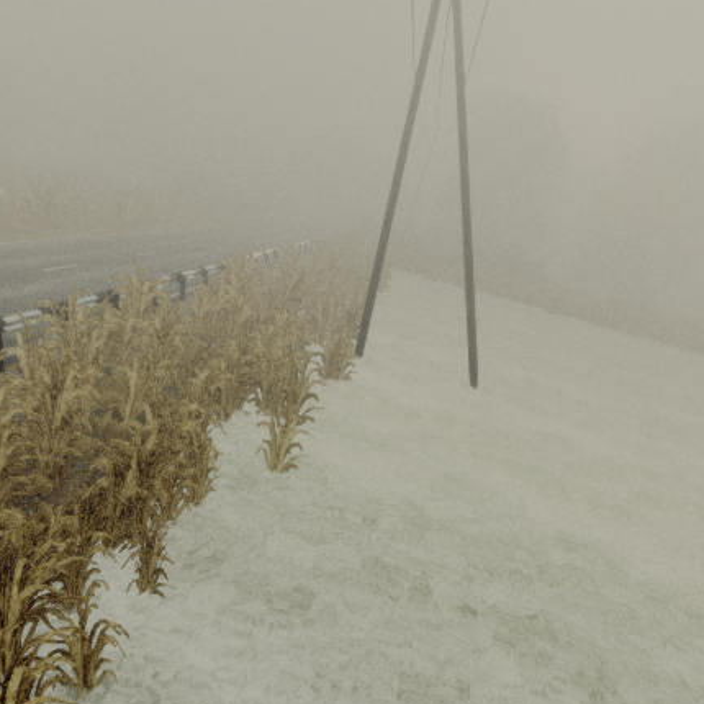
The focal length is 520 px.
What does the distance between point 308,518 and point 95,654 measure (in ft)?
13.6

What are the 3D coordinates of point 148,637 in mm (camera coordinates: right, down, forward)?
(-2238, 3173, 5643)

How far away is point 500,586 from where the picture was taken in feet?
24.8

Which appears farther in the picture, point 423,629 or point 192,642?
point 423,629

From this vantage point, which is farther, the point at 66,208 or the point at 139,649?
the point at 66,208

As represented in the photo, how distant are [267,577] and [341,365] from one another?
7.77 metres

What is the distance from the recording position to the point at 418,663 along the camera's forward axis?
589 cm

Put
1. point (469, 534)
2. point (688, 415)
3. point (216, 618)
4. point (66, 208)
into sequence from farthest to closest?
point (66, 208)
point (688, 415)
point (469, 534)
point (216, 618)

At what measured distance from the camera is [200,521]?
781 centimetres

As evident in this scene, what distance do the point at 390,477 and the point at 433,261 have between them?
34.5 meters

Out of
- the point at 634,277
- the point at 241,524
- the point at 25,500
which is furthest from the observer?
the point at 634,277

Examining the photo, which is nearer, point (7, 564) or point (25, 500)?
point (7, 564)

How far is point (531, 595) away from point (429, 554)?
5.48ft

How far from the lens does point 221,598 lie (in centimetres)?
639

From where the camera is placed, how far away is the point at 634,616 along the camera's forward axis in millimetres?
7413

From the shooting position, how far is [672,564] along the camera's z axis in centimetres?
903

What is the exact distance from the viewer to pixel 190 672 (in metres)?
5.31

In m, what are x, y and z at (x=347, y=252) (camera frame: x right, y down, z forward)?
(-0.10, -5.93, 33.46)
